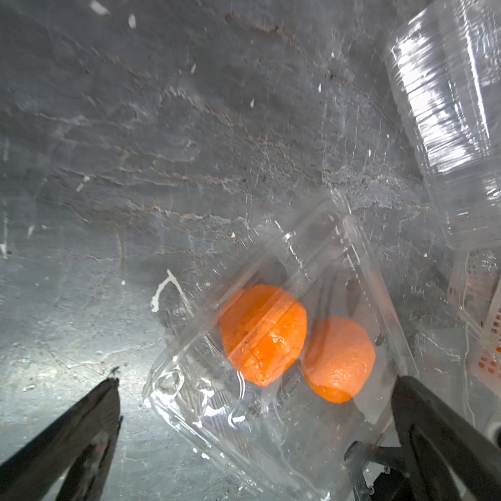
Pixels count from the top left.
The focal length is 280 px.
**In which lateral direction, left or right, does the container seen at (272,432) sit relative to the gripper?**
Right

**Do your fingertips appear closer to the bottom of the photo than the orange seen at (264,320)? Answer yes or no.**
Yes

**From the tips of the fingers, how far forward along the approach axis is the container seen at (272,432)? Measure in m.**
0.085 metres

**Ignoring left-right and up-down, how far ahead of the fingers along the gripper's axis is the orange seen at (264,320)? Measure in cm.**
7.3 centimetres

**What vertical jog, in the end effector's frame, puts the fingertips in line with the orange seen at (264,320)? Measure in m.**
Down 0.034 metres

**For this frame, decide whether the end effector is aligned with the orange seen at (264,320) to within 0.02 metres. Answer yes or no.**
No

